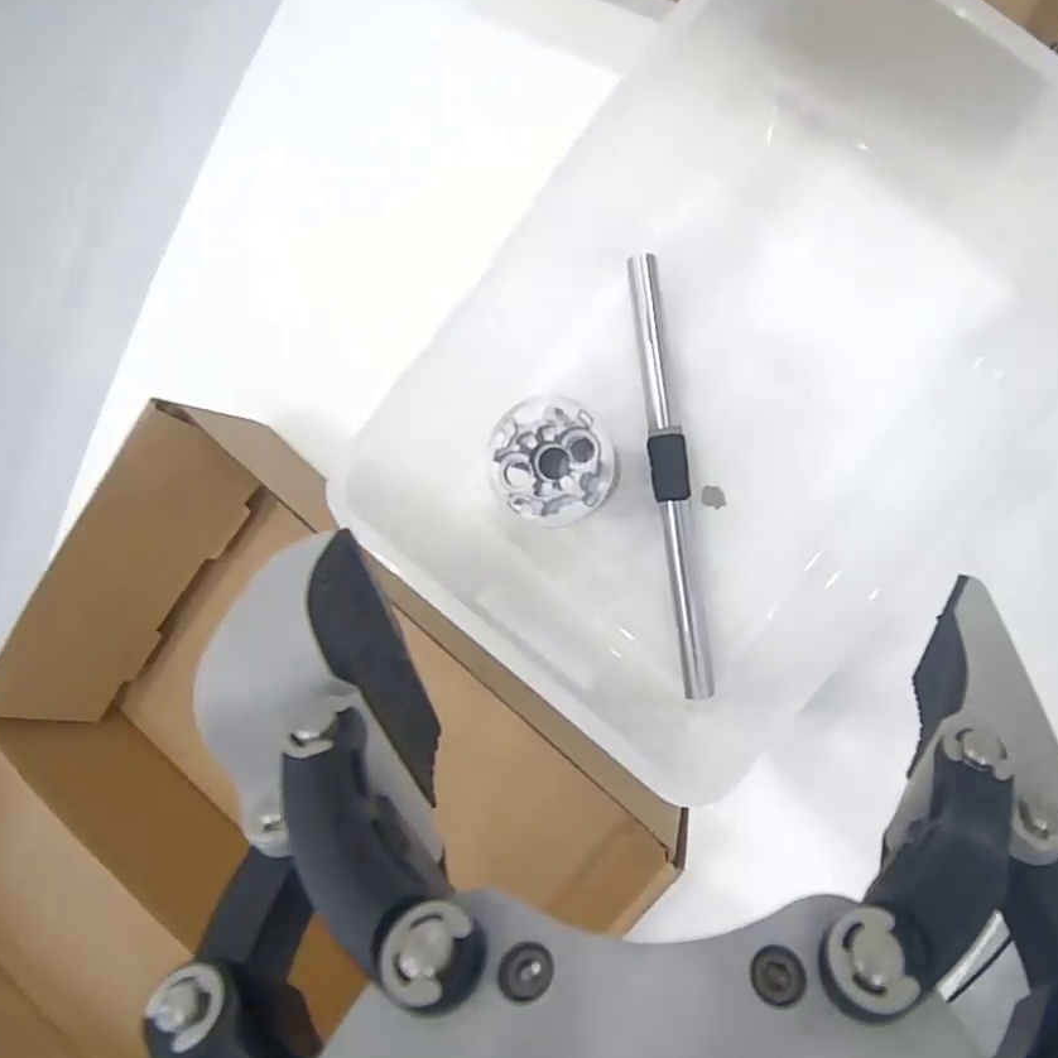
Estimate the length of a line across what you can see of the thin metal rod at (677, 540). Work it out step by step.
Actual span ≈ 22.4 cm
Edges: (642, 254), (697, 699)
Apparent span = √((697 − 642)² + (699 − 254)²) = 448 px
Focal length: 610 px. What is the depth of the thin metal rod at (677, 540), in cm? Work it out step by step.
Distance from the camera = focal length × actual span / apparent span = 610 × 22.4 / 448 = 30.5 cm
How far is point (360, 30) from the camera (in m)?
0.307
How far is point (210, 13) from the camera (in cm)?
83.7
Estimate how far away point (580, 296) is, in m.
0.307
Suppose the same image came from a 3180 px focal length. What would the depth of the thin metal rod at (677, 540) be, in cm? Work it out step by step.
Distance from the camera = focal length × actual span / apparent span = 3180 × 22.4 / 448 = 159.0 cm
